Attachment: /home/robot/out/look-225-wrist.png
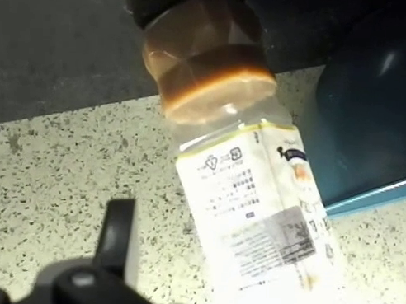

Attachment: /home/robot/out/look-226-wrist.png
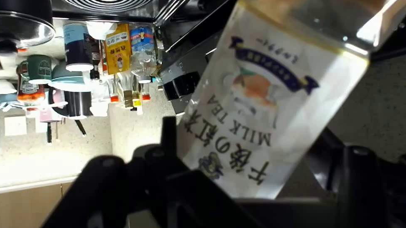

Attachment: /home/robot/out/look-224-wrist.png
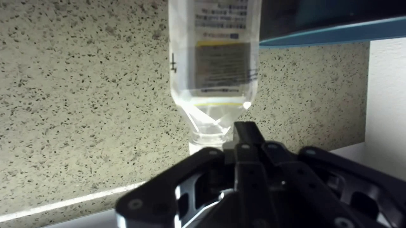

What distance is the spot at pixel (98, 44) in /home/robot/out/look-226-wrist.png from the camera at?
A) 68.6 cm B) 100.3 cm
B) 100.3 cm
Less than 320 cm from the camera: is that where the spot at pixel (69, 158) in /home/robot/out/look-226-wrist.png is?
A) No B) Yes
B) Yes
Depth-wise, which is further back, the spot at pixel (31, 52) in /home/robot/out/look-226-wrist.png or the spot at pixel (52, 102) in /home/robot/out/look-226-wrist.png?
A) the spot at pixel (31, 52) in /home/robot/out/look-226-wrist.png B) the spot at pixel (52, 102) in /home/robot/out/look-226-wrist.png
B) the spot at pixel (52, 102) in /home/robot/out/look-226-wrist.png
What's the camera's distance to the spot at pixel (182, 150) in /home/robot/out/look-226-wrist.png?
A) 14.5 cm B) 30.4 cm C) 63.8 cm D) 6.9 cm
A) 14.5 cm
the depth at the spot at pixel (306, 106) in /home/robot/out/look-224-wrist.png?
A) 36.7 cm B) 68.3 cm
A) 36.7 cm
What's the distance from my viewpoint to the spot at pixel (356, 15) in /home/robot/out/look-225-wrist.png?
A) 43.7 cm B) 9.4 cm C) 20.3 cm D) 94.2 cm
A) 43.7 cm
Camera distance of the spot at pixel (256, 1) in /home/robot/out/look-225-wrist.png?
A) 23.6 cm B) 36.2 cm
B) 36.2 cm
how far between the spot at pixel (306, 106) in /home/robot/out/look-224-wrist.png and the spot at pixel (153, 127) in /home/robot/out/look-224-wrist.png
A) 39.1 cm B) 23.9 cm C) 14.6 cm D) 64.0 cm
B) 23.9 cm
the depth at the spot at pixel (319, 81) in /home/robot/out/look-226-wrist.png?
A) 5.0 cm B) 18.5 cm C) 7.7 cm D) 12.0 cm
D) 12.0 cm
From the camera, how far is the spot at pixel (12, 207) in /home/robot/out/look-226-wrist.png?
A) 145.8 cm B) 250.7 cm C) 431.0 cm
A) 145.8 cm
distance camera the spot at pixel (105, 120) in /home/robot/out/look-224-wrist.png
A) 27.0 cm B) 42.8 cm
A) 27.0 cm
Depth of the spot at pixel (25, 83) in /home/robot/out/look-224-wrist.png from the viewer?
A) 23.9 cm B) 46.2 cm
A) 23.9 cm
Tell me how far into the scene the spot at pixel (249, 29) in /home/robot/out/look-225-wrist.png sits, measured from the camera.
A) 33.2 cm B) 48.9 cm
A) 33.2 cm
